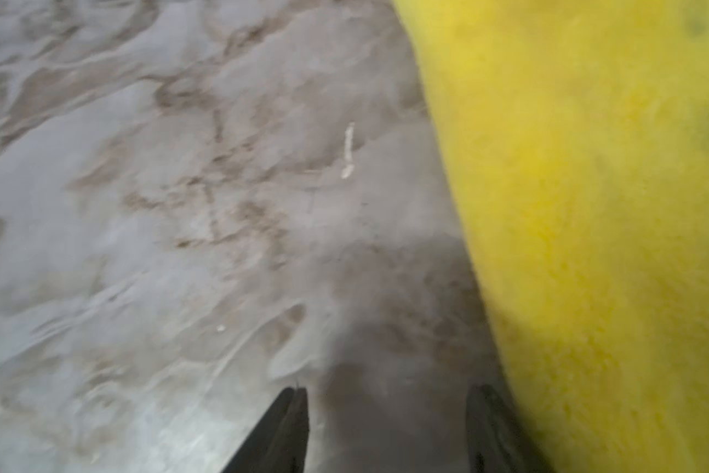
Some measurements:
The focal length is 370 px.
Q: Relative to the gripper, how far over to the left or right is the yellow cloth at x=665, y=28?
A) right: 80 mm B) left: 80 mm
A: A
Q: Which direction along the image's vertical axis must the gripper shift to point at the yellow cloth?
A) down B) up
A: B
